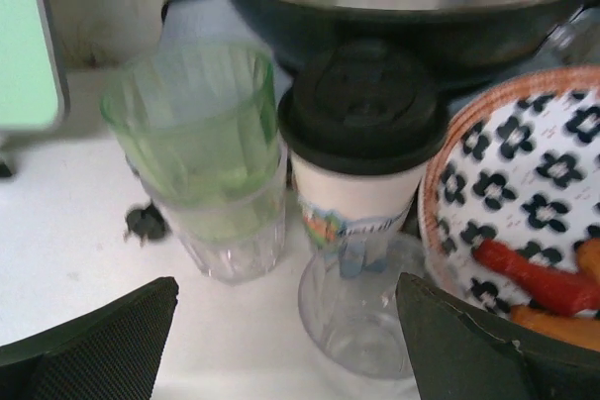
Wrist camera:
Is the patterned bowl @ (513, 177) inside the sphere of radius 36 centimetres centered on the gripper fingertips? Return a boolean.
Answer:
True
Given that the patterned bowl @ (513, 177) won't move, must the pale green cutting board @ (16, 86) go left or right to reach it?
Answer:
Right
